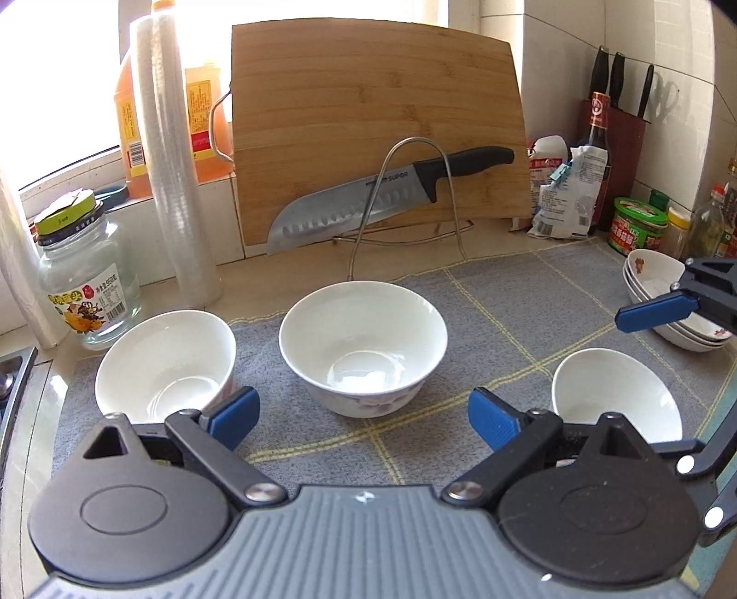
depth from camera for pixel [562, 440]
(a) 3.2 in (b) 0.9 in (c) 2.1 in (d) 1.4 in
(a) 3.2 in
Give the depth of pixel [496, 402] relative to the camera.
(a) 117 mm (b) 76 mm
(a) 117 mm
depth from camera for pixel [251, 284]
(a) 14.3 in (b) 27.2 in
(a) 14.3 in
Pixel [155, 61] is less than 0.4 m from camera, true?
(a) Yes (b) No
(a) Yes
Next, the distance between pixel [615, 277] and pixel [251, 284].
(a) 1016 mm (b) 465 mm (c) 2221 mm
(b) 465 mm
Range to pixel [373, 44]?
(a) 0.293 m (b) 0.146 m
(a) 0.293 m
